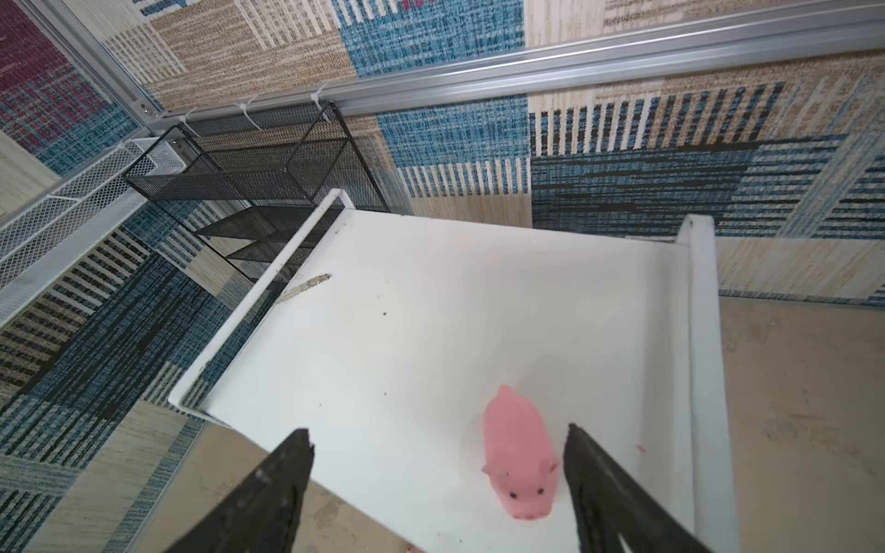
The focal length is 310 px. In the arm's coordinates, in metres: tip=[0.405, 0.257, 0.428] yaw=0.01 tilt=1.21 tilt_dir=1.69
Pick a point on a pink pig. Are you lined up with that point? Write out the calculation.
Pink pig: at (521, 467)
Spot straight below the gripper: (475, 494)
Offset right in the image ≈ 0.023 m
Offset up in the image ≈ 0.004 m
Image right, in the arm's axes = (cos(yaw), sin(yaw)) = (cos(0.01), sin(0.01)) = (1.000, 0.010)
Image up, in the arm's axes = (-sin(yaw), cos(yaw)) = (-0.010, 1.000)
Move = offset right × image right + offset up × image up = 0.023 × (1.000, 0.010) + 0.004 × (-0.010, 1.000) = (0.023, 0.004) m
Goal = tip + move = (0.405, 0.257) + (0.023, 0.004) = (0.428, 0.261) m
Length of the move = √(0.023² + 0.004²) = 0.023 m
Lined up (within 0.02 m)? 0.023 ≥ 0.02, so no
